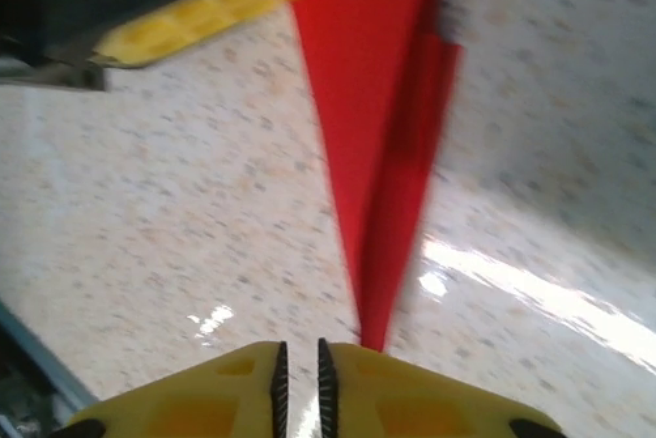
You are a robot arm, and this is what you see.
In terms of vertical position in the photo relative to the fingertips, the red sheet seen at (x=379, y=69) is further up.
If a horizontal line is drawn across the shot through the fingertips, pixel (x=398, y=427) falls below it.
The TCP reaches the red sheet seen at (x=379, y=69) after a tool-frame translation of 1 inch right, 2 inches up and 2 inches forward.
